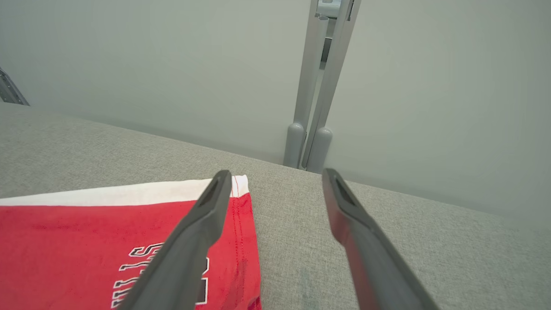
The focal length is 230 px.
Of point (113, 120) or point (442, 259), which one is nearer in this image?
point (442, 259)

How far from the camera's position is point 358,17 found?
0.40m

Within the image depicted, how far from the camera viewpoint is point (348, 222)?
8.2 cm

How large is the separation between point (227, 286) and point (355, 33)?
441 mm

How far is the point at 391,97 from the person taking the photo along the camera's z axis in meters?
0.47

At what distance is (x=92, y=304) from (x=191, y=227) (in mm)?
130

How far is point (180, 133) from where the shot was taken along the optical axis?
2.192 ft

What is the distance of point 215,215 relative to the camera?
0.08m

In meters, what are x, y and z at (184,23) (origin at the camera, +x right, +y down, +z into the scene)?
(-0.187, -0.271, 0.461)

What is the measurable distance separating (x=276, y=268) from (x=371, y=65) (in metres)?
0.41

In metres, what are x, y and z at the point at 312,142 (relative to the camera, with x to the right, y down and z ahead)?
(0.097, -0.033, 0.596)

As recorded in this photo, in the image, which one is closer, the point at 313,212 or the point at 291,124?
the point at 313,212

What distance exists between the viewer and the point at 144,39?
0.50 meters

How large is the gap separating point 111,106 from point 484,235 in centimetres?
86.4

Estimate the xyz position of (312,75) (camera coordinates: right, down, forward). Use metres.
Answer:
(0.078, -0.167, 0.479)

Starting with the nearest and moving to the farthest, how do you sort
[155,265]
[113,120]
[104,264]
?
[155,265], [104,264], [113,120]

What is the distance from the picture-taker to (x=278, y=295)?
0.17 metres

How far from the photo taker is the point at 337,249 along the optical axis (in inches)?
8.14

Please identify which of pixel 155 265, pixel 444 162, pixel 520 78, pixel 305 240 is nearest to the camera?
pixel 155 265

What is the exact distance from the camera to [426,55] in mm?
409

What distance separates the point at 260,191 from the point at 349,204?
0.565ft

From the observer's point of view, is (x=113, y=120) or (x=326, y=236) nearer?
(x=326, y=236)

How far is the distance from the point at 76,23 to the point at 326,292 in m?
0.74
